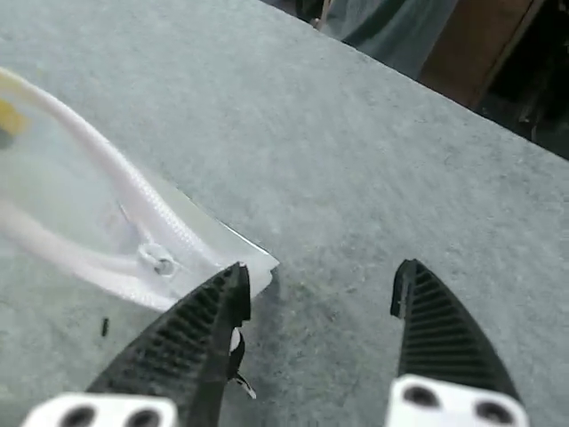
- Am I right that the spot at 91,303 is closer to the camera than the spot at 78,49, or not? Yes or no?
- Yes.
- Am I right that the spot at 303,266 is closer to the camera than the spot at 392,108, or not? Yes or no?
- Yes.
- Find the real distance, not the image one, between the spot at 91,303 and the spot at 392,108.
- About 12.7 inches.
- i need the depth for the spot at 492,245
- About 13.4 inches.
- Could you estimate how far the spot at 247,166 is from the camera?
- About 13.8 inches.
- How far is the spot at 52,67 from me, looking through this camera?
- About 15.1 inches.
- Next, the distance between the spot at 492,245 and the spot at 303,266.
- About 6.4 inches.
